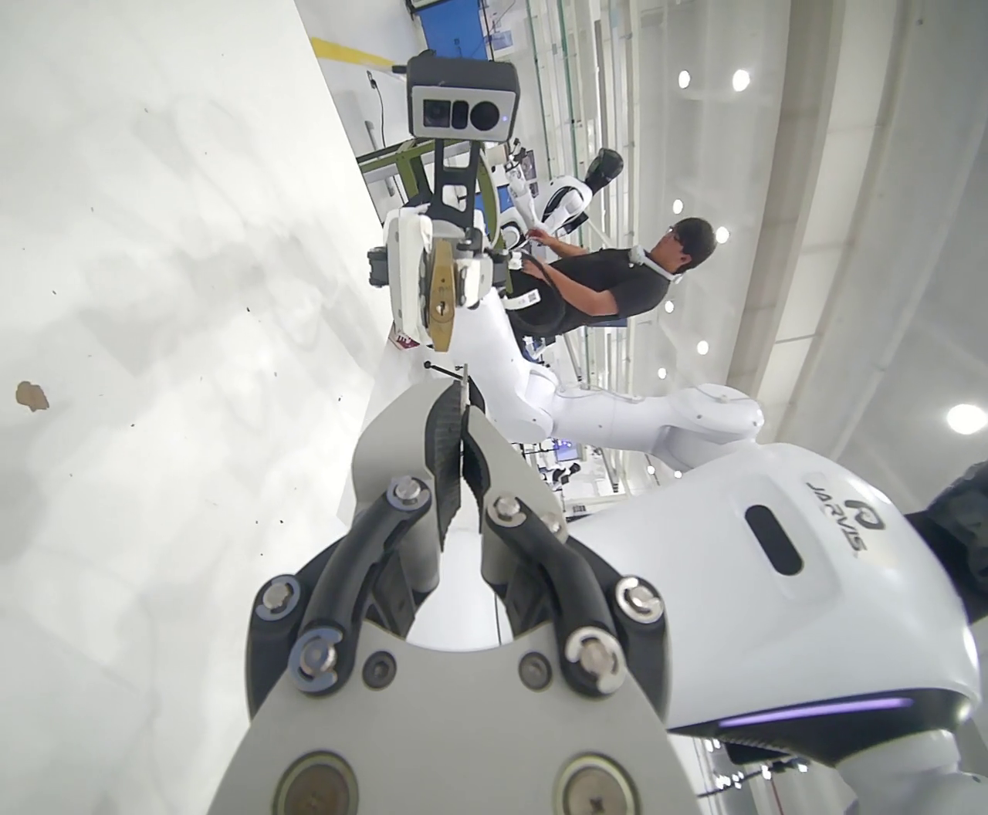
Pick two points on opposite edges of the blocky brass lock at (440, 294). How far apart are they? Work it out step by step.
True size ≈ 5.3 cm
Opposite edges: (440, 240), (440, 351)
Size in pixels = 351 − 240 = 111 px
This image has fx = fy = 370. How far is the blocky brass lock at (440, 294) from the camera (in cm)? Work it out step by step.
Distance from the camera = focal length × true size ÷ size in pixels = 370 × 5.3 ÷ 111 = 17.7 cm
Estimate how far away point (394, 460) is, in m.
0.098
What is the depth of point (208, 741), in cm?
19.4
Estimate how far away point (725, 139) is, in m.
4.162
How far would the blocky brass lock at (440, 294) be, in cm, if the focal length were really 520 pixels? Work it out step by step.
Distance from the camera = focal length × true size ÷ size in pixels = 520 × 5.3 ÷ 111 = 24.8 cm
